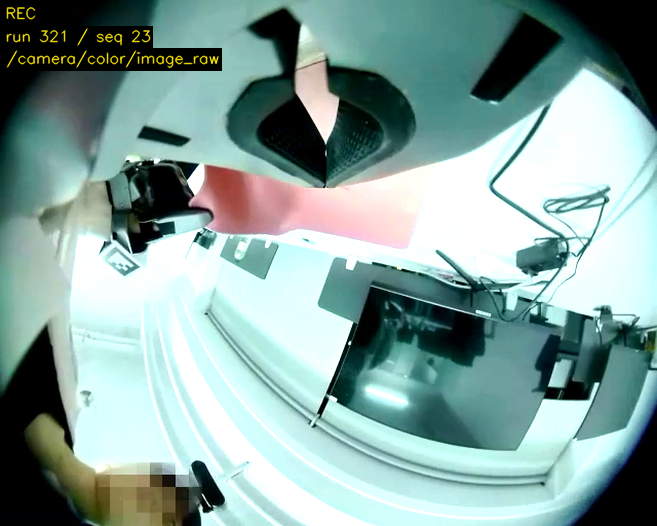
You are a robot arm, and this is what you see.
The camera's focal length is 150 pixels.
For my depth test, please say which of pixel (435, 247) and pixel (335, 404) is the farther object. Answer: Pixel (335, 404)
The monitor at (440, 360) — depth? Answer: Approximately 29.6 cm
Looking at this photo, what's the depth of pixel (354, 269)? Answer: Approximately 64.2 cm
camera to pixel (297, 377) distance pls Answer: Approximately 91.5 cm
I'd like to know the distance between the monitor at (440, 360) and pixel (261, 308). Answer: Approximately 126.5 cm
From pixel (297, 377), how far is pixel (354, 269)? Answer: Approximately 86.3 cm
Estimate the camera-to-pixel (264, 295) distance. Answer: Approximately 126.2 cm
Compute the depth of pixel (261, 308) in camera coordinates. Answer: Approximately 123.6 cm
